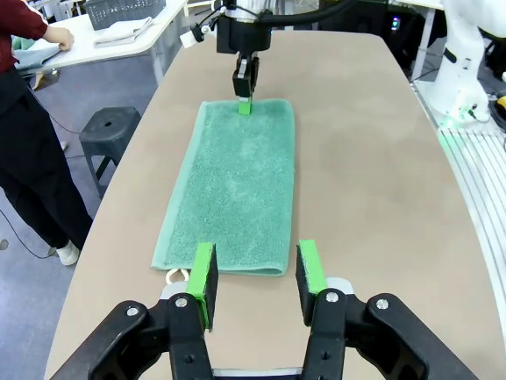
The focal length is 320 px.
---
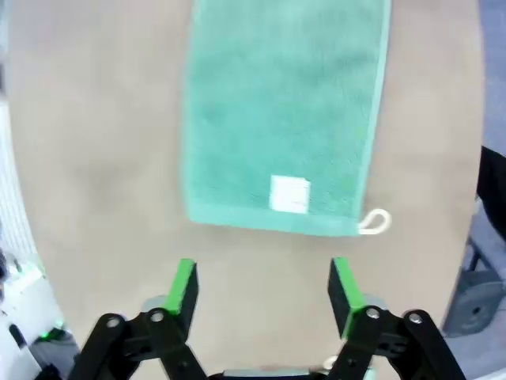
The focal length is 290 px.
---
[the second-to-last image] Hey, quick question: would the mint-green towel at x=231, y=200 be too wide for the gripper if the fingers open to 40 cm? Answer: No.
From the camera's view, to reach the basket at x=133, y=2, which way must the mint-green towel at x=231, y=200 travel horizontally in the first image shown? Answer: Left.
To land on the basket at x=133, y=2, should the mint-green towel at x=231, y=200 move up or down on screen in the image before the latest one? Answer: Up.
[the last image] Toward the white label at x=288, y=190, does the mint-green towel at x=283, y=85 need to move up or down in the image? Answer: Down.
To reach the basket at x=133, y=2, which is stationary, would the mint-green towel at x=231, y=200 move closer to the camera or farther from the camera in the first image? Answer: Farther.
